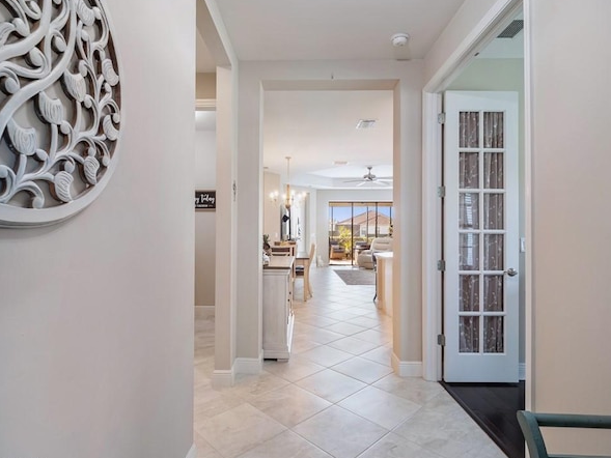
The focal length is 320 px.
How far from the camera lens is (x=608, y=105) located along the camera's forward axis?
1.13 meters

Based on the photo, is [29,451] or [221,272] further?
[221,272]

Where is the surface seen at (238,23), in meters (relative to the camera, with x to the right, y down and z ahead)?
(-0.49, -1.47, 2.28)

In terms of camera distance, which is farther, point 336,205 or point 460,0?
point 336,205

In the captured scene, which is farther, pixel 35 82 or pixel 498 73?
pixel 498 73

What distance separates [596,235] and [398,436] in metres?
1.54

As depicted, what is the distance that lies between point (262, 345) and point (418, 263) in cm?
165

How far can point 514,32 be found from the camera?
97.4 inches

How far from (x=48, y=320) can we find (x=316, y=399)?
6.86 feet

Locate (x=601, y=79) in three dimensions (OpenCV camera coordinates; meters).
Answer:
(1.05, -0.53, 1.16)

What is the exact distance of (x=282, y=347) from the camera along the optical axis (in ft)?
10.0

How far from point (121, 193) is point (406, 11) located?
2.20 m

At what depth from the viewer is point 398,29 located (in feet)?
7.78

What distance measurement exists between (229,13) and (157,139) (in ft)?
4.86

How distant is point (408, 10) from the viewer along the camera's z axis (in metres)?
2.17

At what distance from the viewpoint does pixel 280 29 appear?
235 centimetres

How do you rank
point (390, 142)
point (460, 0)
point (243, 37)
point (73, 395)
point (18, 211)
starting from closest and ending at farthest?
point (18, 211) < point (73, 395) < point (460, 0) < point (243, 37) < point (390, 142)

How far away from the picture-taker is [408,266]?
2.78 meters

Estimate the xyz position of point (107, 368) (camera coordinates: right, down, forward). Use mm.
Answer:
(-581, 409, 908)

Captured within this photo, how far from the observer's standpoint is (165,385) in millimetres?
1289

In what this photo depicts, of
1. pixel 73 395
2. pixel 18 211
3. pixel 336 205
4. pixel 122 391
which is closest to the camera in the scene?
pixel 18 211

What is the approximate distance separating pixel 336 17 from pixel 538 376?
2408 mm

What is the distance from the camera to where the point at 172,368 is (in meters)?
1.36
